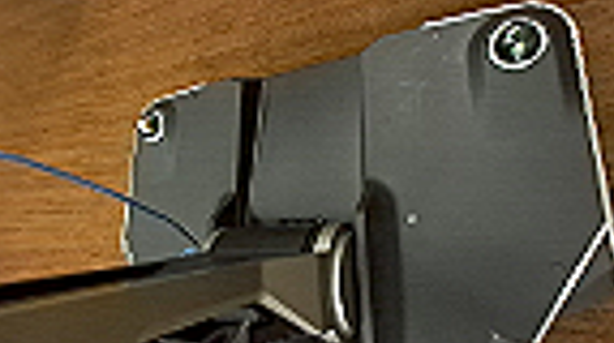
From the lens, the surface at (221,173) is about 568 mm away.
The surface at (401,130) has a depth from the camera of 450 mm.
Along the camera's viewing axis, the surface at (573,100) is 380 mm out.
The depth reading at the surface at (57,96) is 1016 mm.
